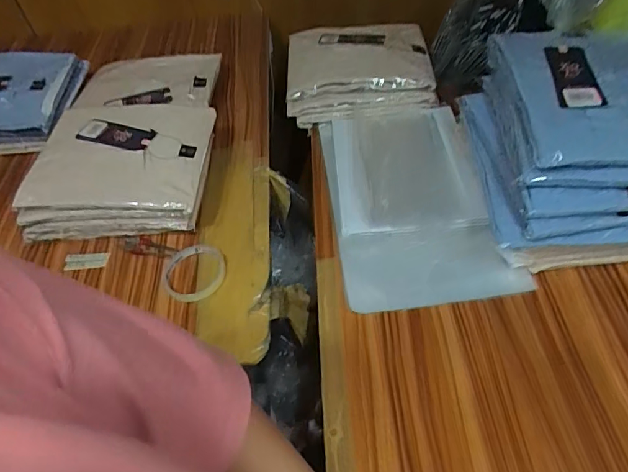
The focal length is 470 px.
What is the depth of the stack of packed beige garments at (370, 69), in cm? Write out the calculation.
Opposite edges: (286, 84), (430, 58)
Physical size ≈ 26.5 cm
Size in pixels = √((430 − 286)² + (84 − 58)²) = 146 px
Distance from the camera = focal length × physical size / size in pixels = 470 × 26.5 / 146 = 85.3 cm
